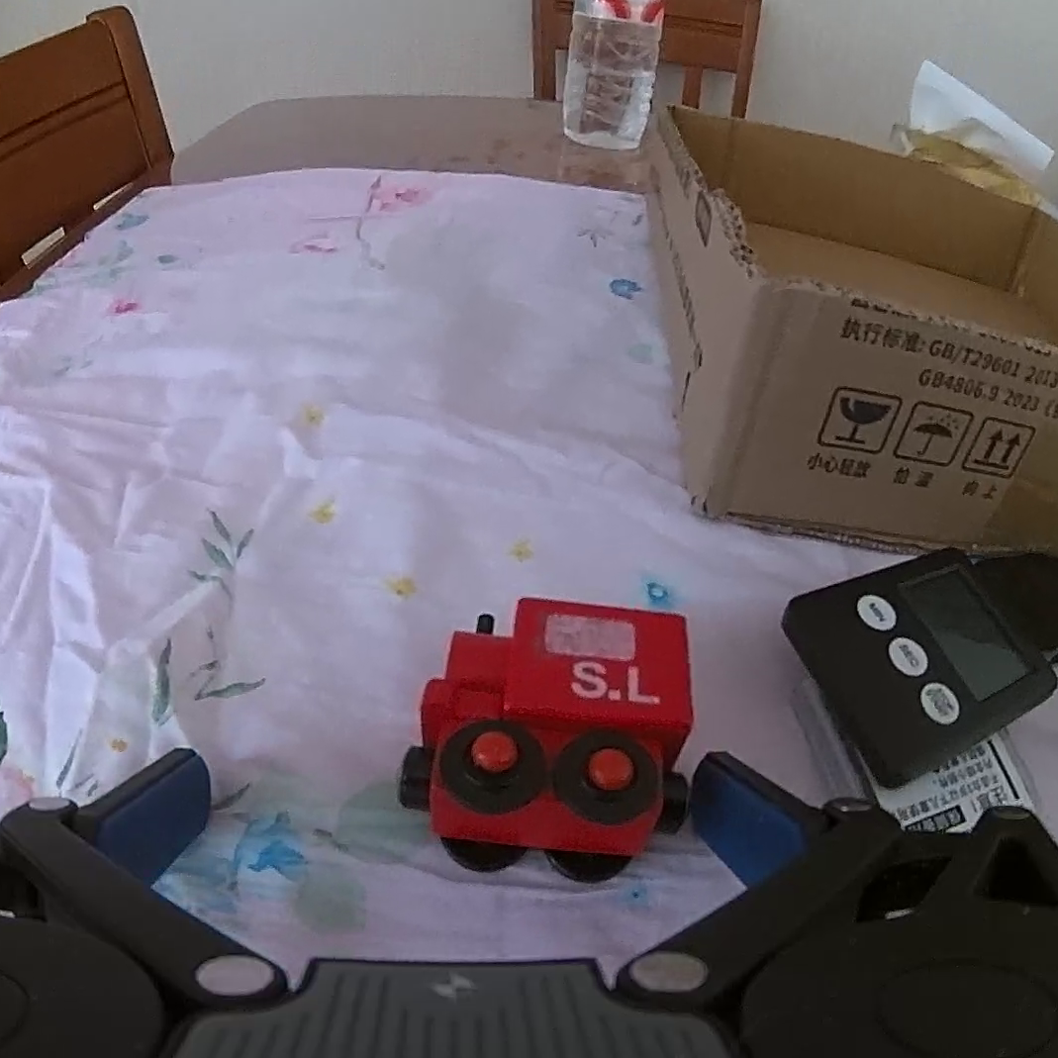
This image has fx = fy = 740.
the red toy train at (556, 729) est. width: 5 cm
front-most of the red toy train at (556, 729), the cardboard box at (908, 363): the red toy train
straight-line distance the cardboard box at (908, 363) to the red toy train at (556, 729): 13 cm
